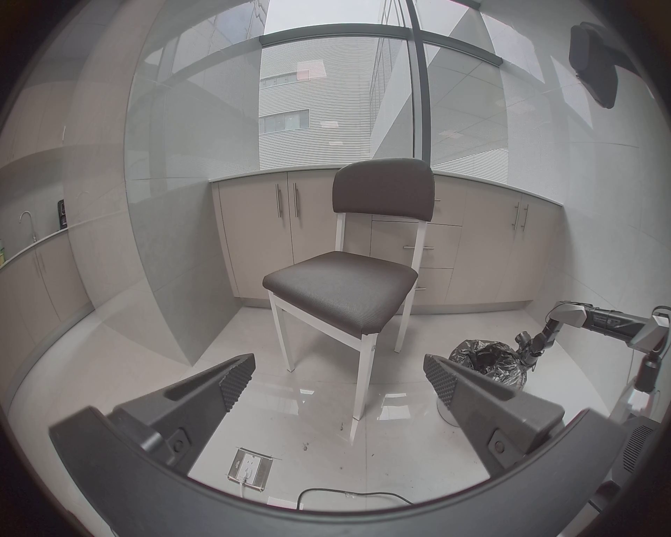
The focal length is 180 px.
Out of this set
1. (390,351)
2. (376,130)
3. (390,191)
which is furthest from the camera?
(376,130)

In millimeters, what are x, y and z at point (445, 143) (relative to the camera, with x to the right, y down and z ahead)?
(745, -856, 960)

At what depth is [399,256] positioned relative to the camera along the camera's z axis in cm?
84.1

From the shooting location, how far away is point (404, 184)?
531 millimetres

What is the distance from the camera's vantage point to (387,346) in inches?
32.32

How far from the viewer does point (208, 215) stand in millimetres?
760

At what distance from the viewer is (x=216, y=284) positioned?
856mm

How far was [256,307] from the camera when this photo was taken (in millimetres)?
1114

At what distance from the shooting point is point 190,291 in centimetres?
67.1

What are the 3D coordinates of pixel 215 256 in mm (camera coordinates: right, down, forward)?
(-632, -66, 835)

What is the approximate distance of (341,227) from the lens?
2.477 ft

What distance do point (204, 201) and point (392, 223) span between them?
894 millimetres

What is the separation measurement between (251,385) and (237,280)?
0.580 m

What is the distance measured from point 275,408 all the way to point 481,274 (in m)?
1.167

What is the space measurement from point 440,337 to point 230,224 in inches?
48.98

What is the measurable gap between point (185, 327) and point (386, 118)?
167.4 cm

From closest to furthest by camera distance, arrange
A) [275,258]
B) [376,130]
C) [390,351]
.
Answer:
1. [390,351]
2. [275,258]
3. [376,130]

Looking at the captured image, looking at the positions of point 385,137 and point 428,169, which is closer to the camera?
point 428,169

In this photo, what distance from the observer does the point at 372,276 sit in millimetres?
515

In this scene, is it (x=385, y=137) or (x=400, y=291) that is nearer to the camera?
(x=400, y=291)

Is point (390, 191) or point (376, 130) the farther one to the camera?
point (376, 130)

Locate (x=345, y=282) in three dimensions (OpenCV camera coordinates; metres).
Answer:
(0.026, 0.036, 0.478)

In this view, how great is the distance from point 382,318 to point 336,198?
523 mm
